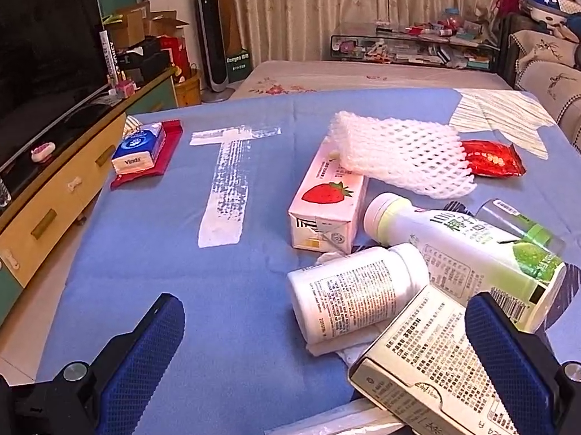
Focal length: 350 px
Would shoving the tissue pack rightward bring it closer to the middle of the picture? yes
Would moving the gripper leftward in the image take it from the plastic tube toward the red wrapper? no
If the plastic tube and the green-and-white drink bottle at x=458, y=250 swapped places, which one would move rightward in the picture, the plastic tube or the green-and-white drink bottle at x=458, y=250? the plastic tube
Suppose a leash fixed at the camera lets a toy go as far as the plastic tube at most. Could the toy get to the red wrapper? no
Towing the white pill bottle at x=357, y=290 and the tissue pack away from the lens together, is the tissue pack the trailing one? no
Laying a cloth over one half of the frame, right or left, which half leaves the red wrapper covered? right
